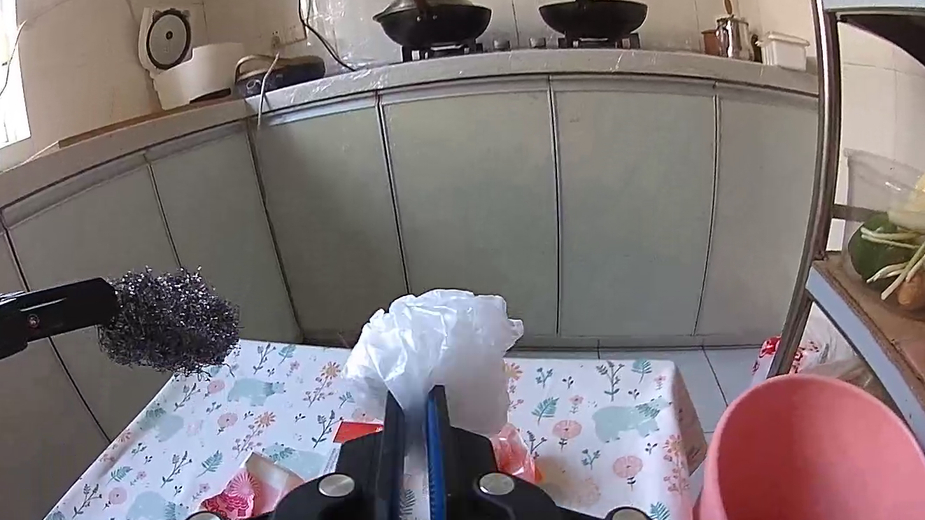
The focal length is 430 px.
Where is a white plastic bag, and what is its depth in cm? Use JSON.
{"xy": [452, 338], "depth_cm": 12.6}
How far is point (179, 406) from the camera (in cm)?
40.2
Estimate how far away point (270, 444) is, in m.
0.347
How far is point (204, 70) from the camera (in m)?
1.121
